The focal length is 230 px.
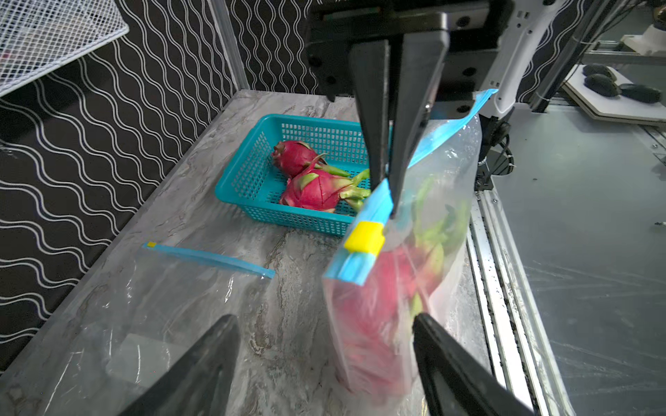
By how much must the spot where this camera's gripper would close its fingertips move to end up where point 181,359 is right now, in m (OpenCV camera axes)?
(-0.045, -0.004, -0.024)

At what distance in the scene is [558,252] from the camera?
0.436m

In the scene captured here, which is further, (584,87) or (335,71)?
(584,87)

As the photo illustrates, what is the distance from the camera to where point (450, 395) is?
79 millimetres

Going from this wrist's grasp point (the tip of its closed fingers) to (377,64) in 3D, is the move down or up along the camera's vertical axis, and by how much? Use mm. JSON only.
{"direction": "up", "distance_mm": 108}

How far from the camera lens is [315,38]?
0.386 feet

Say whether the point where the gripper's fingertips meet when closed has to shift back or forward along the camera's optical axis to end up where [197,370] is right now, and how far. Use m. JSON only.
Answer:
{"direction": "back", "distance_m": 0.025}

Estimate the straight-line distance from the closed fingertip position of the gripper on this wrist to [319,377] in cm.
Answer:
31.0

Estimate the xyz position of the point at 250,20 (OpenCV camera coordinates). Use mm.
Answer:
(-250, -531, 751)

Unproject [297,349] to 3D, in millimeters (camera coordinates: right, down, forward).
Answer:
(-47, 221, 358)

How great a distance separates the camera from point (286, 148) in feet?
1.694

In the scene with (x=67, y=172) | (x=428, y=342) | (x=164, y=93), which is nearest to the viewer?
(x=428, y=342)

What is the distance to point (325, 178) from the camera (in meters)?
0.444

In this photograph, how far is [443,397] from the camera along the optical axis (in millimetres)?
78

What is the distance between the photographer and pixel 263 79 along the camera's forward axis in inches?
34.63

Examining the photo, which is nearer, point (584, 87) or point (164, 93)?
point (164, 93)

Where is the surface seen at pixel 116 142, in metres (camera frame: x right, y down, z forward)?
(-0.455, -0.109, 0.499)

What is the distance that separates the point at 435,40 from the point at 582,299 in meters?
0.522

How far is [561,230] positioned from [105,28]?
858 millimetres

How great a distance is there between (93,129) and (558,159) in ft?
3.437

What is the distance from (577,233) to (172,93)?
0.975 metres

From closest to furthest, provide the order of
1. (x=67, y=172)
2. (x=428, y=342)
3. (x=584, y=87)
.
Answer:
(x=428, y=342)
(x=67, y=172)
(x=584, y=87)

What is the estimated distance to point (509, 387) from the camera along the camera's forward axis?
325mm

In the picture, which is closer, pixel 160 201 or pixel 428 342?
pixel 428 342

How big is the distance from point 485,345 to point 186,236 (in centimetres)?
56.6

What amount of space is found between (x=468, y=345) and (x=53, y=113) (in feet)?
2.534

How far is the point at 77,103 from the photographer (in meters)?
0.430
